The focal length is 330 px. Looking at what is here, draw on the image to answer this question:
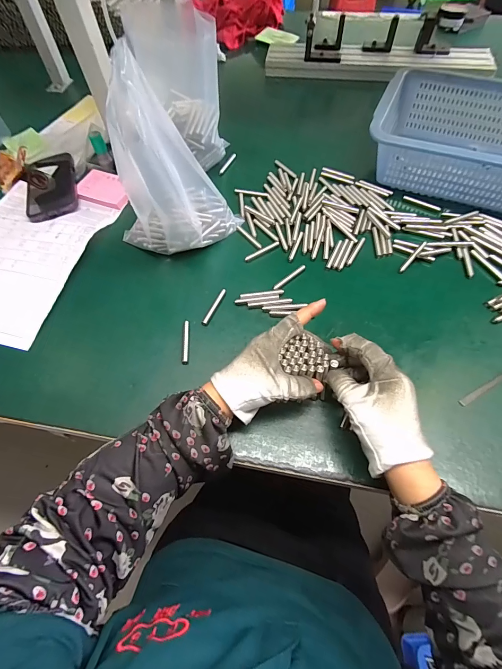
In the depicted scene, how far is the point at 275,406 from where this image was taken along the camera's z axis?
373 millimetres

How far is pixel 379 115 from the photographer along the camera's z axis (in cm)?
49.9

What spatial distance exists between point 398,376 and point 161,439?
0.218 m

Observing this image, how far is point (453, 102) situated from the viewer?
0.595 meters

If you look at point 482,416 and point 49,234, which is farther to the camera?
point 49,234

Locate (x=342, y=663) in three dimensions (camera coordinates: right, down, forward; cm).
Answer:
(6.5, 23.4, 23.3)

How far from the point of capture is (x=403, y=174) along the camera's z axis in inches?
20.94

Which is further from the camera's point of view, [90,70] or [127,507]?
[90,70]

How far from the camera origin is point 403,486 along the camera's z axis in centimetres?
26.5

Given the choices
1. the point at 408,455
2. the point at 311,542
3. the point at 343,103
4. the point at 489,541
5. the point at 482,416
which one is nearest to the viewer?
the point at 408,455

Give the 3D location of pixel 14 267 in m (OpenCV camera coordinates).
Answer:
(-0.353, -0.099, 0.490)

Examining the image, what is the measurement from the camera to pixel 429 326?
418 mm

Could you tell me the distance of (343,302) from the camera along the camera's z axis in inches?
17.26

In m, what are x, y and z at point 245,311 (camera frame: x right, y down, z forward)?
(-0.007, -0.030, 0.436)

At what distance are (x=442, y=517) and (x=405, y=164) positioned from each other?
0.499 meters

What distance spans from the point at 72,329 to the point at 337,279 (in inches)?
14.24

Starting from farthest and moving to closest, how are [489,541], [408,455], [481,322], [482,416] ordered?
1. [489,541]
2. [481,322]
3. [482,416]
4. [408,455]

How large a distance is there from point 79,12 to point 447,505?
66.2 centimetres

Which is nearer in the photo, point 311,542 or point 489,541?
point 311,542

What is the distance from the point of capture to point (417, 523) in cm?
25.6

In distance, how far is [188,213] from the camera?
444 mm

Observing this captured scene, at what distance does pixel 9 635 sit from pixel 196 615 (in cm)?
11.7

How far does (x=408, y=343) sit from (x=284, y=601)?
0.309 meters
